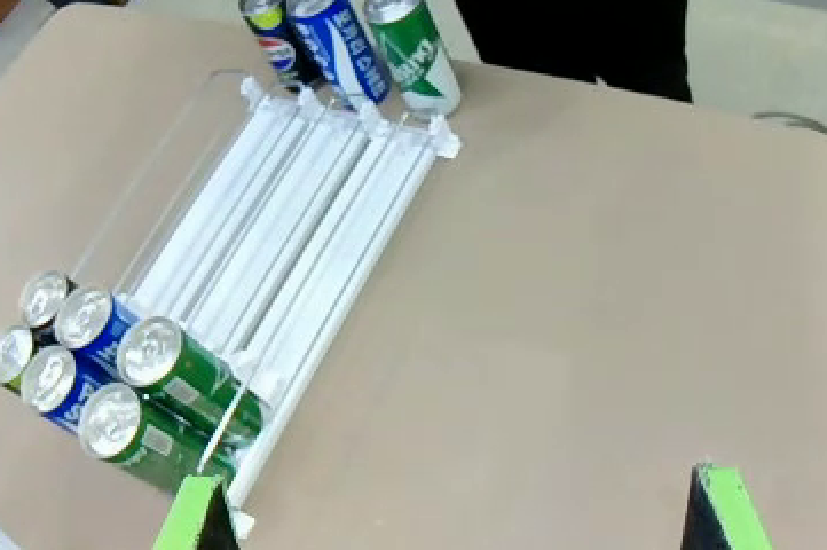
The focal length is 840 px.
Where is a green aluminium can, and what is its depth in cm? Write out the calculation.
Position in the image: (399, 21)
Edge pixels: (384, 61), (442, 37)
Size in the image = √((442 - 384)² + (61 - 37)²) = 63 px
True size ≈ 5.3 cm
Depth = focal length × true size / size in the image = 840 × 5.3 / 63 = 70.7 cm
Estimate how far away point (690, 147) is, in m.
0.67
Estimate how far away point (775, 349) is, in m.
0.56
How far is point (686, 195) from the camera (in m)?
0.65
